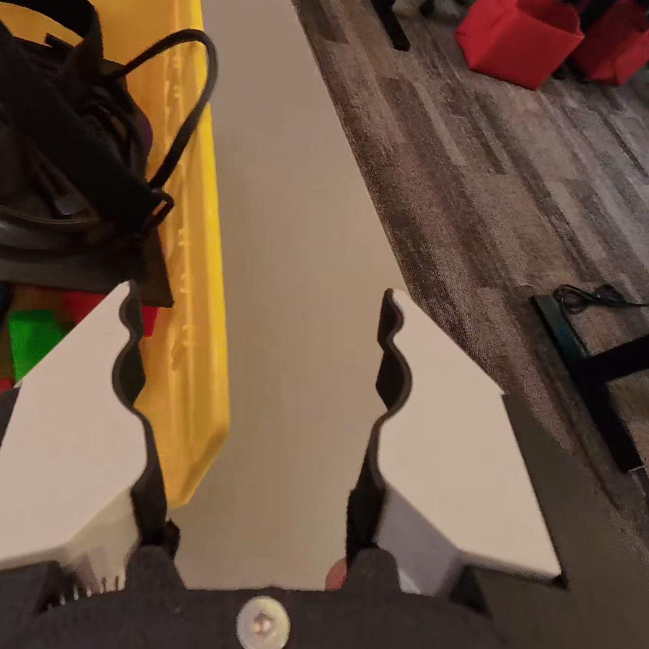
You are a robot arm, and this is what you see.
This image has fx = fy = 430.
| distance from camera to the surface at <579, 355> | 146.6 cm. |
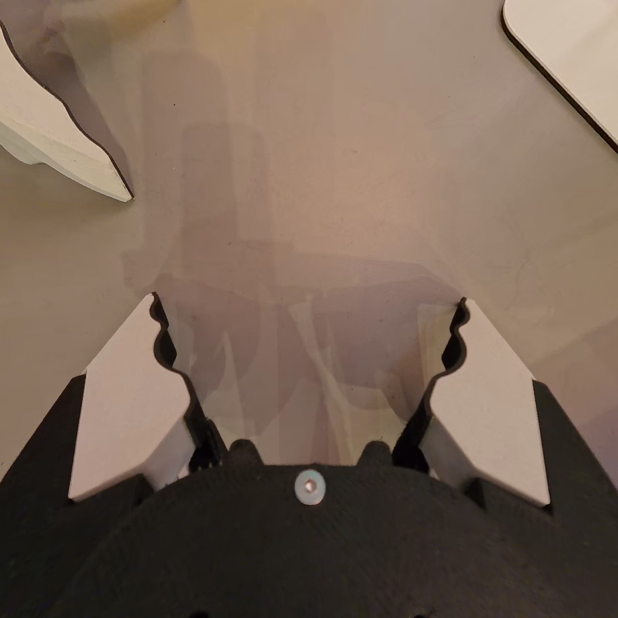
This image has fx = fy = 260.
| distance from camera to the surface at <485, 291> | 14.1 cm. |
